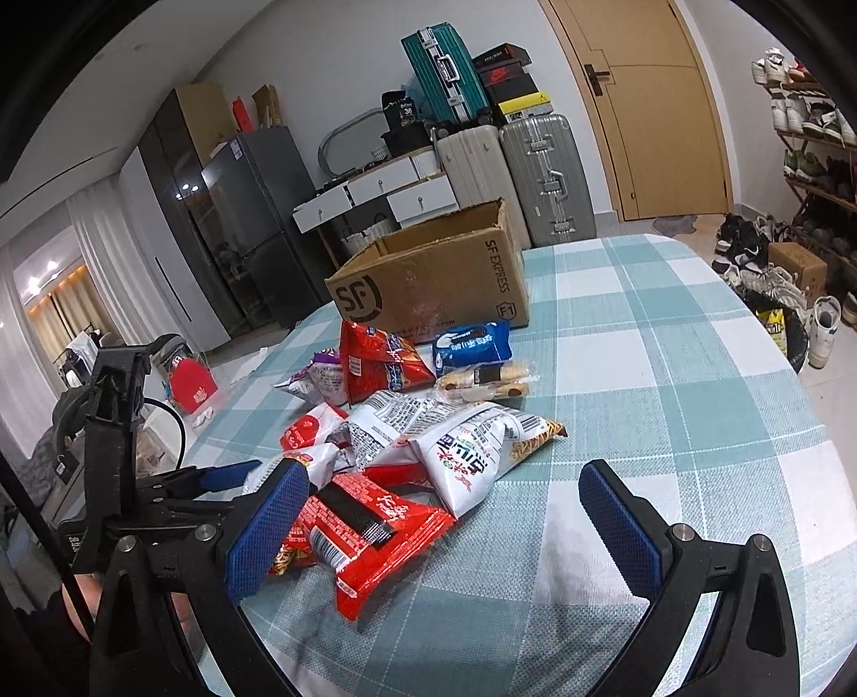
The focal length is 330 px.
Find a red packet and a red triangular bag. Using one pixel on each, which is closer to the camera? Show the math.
Red packet: pixel (370, 531), depth ≈ 15.0 cm
Red triangular bag: pixel (381, 360), depth ≈ 31.9 cm
Comparison: 15.0 < 31.9
Answer: red packet
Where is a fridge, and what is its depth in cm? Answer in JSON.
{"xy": [257, 225], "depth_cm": 211.2}
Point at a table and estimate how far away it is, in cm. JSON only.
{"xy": [670, 376], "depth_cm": 22.6}
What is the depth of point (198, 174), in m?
1.92
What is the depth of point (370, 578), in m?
0.13
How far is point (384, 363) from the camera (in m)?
0.32
